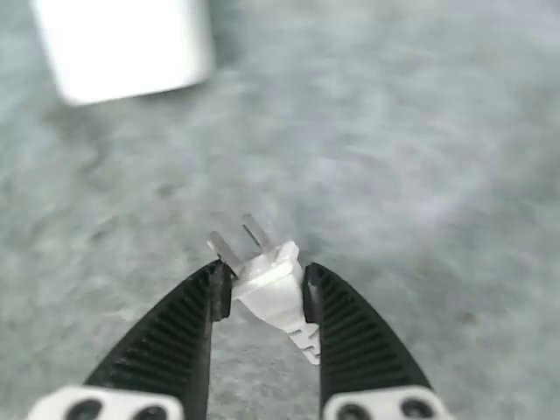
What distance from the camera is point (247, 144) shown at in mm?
117

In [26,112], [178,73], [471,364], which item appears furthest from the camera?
[471,364]

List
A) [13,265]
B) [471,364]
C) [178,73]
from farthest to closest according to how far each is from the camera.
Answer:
[471,364] > [13,265] > [178,73]

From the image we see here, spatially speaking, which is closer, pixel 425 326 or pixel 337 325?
pixel 337 325

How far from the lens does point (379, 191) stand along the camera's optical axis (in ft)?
0.403

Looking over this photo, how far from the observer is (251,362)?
15.7cm

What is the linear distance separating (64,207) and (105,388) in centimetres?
7.1

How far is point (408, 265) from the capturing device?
135 millimetres

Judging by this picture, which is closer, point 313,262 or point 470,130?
point 470,130

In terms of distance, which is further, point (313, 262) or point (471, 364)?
point (471, 364)

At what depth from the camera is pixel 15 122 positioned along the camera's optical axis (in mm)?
114

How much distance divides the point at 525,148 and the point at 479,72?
2.8 cm

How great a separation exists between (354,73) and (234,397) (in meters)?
0.136

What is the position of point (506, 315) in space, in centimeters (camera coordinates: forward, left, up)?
(14.5, -7.9, -3.8)

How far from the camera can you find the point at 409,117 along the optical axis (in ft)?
0.367

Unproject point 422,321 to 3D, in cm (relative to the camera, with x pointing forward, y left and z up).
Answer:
(14.7, -4.9, -4.1)

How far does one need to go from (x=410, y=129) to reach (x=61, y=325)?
0.141 m

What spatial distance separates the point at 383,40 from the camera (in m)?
0.103

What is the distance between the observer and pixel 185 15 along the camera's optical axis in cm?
8.8

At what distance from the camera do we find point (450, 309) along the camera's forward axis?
144mm

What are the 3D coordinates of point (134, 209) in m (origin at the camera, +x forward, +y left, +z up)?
(0.126, 0.049, 0.000)

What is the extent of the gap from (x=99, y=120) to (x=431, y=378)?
0.153 m

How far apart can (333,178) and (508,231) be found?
60 millimetres
